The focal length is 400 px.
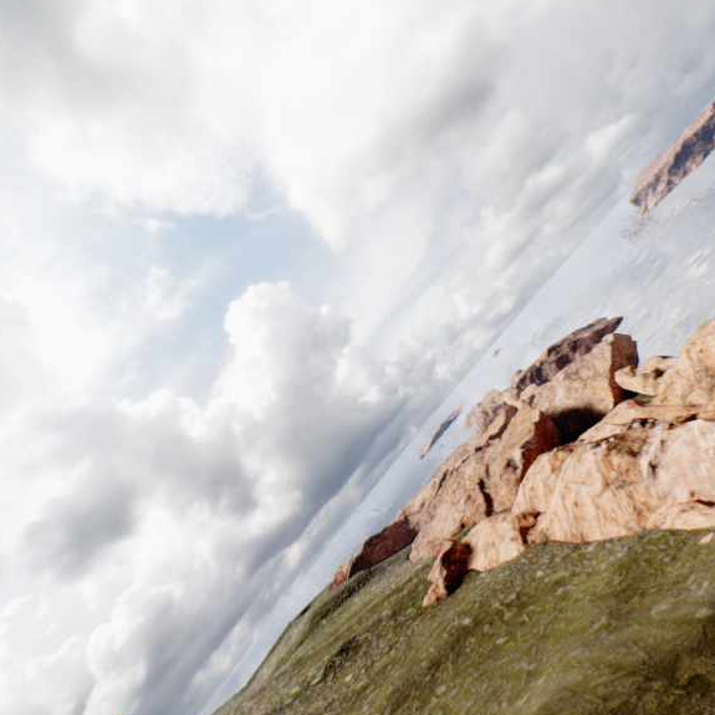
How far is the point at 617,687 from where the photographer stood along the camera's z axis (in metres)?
13.5

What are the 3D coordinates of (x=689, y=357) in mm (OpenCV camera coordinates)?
(40214, 138, 46721)

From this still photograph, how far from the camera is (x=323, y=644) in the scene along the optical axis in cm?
5661

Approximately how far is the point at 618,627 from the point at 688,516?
11.1 metres

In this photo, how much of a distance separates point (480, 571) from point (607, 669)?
33.8 metres

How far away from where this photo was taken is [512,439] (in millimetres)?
77654

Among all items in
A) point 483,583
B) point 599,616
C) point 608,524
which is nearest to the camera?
point 599,616

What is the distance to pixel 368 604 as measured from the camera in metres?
61.3

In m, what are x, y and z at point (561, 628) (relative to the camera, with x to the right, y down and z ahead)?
(11.81, 15.71, 22.20)

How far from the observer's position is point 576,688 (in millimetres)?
14256

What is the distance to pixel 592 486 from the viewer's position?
3191 centimetres

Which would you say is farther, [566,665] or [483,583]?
[483,583]

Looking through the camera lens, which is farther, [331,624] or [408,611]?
[331,624]

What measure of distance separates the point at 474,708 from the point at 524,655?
406cm

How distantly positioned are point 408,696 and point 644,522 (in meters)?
20.8

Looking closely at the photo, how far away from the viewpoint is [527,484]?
49003 millimetres

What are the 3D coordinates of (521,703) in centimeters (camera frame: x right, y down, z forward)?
(743, 1563, 1732)

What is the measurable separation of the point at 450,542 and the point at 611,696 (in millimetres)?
45294

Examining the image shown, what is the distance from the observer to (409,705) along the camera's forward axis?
26.1 metres

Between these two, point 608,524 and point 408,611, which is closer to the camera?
point 608,524

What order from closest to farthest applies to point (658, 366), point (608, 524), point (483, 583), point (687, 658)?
point (687, 658) < point (608, 524) < point (483, 583) < point (658, 366)

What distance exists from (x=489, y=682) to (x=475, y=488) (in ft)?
170

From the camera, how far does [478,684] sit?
23132 millimetres
